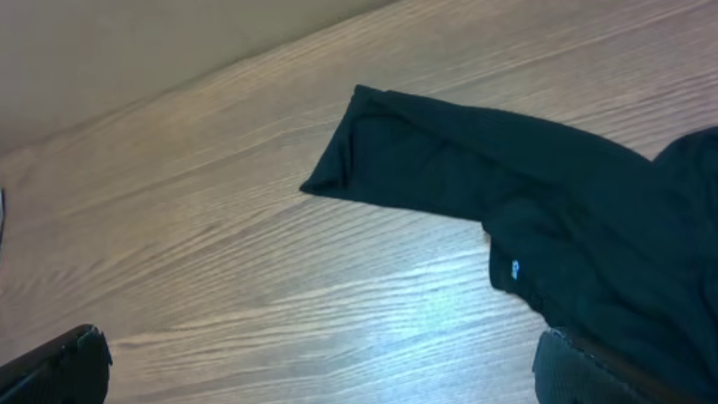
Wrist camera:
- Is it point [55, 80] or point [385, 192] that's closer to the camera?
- point [385, 192]
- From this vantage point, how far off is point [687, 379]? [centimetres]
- 41.1 cm
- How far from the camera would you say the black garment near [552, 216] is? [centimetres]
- 46.9 cm
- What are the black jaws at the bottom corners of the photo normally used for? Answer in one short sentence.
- They are used for gripping and picking things up.
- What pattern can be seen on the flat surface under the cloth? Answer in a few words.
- Wavy wood grain lines
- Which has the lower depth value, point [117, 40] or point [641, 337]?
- point [641, 337]
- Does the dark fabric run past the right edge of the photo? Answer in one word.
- Yes
